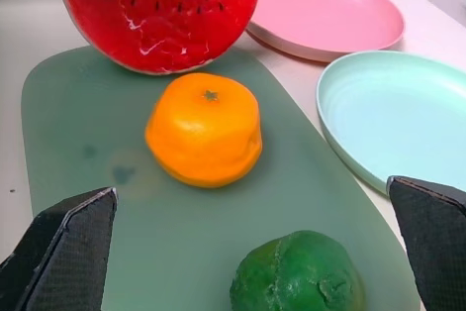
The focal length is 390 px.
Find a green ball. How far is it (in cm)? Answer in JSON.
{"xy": [297, 292], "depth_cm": 15.7}
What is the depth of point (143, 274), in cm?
20.9
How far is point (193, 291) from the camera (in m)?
0.206
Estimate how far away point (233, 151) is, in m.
0.226
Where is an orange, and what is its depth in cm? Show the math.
Position in the image: (203, 132)
Opposite edges: (152, 112), (261, 148)
Apparent size = √((261 - 152)² + (148 - 112)²) = 115 px
Actual size ≈ 7.0 cm
Distance = focal length · actual size / apparent size = 390 · 7.0 / 115 = 23.7 cm
